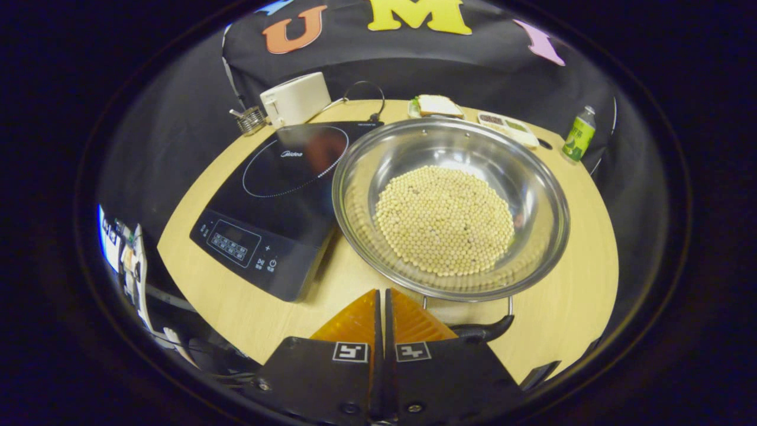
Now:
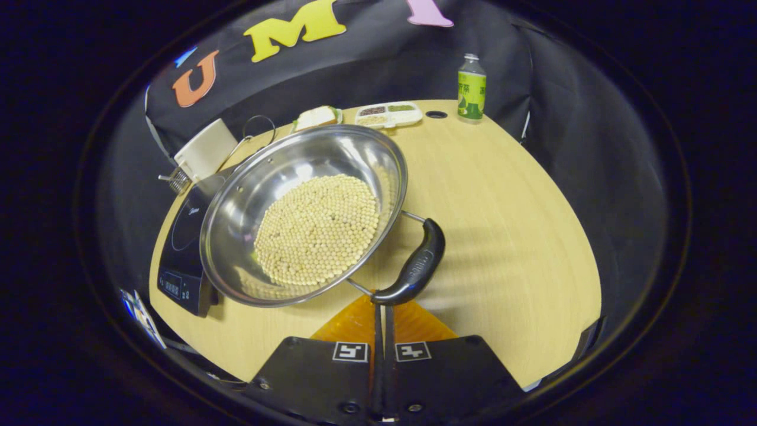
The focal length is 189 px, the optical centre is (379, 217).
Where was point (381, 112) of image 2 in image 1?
[499, 123]
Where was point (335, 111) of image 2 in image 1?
[456, 106]
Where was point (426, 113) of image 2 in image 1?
[537, 140]
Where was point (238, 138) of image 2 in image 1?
[332, 97]
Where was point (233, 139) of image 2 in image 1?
[328, 97]
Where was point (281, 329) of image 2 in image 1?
hidden
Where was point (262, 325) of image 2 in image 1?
hidden
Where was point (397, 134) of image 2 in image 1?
hidden
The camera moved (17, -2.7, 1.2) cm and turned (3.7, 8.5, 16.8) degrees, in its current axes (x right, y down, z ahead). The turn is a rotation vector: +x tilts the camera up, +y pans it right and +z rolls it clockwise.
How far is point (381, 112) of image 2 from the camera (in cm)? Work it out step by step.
Match in image 1: (499, 123)
Lens distortion: too large to triangulate
Depth by eye: about 42.2 cm
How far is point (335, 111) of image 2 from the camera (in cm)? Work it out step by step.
Match in image 1: (456, 106)
Lens distortion: too large to triangulate
Depth by eye: about 45.1 cm
